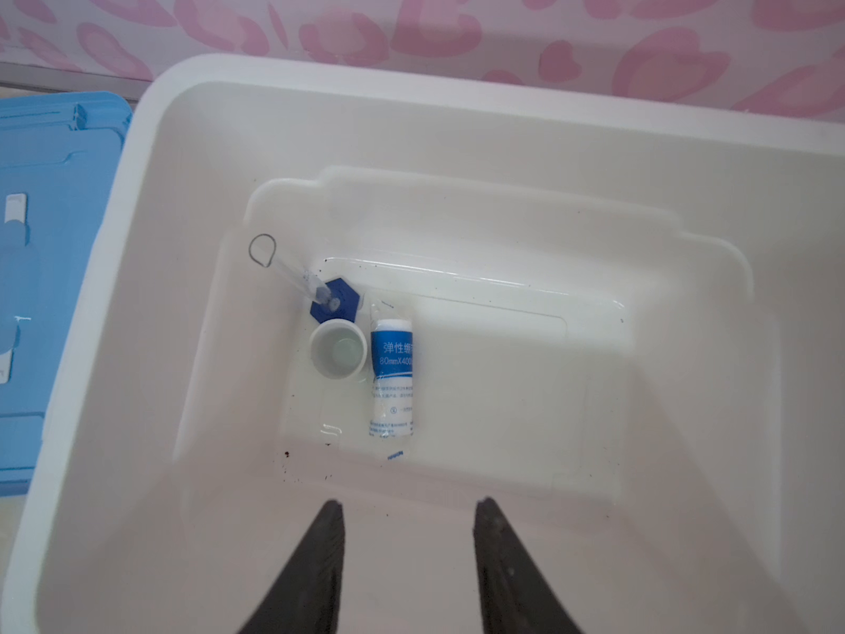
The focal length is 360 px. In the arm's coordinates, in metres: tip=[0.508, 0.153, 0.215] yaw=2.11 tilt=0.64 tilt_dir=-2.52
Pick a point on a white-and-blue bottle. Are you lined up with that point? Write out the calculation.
White-and-blue bottle: pixel (391, 373)
Going straight down, the gripper lands at: (417, 429)
Offset right in the picture ≈ -0.018 m
Offset up in the picture ≈ 0.042 m
Picture right, in the arm's axes = (cos(yaw), sin(yaw)) = (cos(2.11), sin(2.11)) = (-0.513, 0.858)
Picture up, in the arm's axes = (-sin(yaw), cos(yaw)) = (-0.858, -0.513)
Move = offset right × picture right + offset up × picture up = -0.018 × (-0.513, 0.858) + 0.042 × (-0.858, -0.513) = (-0.027, -0.037) m
Goal = tip + move = (0.508, 0.153) + (-0.027, -0.037) = (0.481, 0.116) m
Length of the move = √((-0.027)² + (-0.037)²) = 0.046 m
Lined up (within 0.02 m)? 0.046 ≥ 0.02, so no
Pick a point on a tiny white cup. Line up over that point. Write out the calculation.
Tiny white cup: pixel (338, 352)
Going straight down, the gripper lands at: (417, 429)
Offset right in the picture ≈ -0.060 m
Offset up in the picture ≈ 0.058 m
Picture right, in the arm's axes = (cos(yaw), sin(yaw)) = (cos(2.11), sin(2.11)) = (-0.513, 0.858)
Picture up, in the arm's axes = (-sin(yaw), cos(yaw)) = (-0.858, -0.513)
Move = offset right × picture right + offset up × picture up = -0.060 × (-0.513, 0.858) + 0.058 × (-0.858, -0.513) = (-0.019, -0.081) m
Goal = tip + move = (0.508, 0.153) + (-0.019, -0.081) = (0.489, 0.072) m
Length of the move = √((-0.019)² + (-0.081)²) = 0.083 m
Lined up already (within 0.02 m)? 0.083 ≥ 0.02, so no
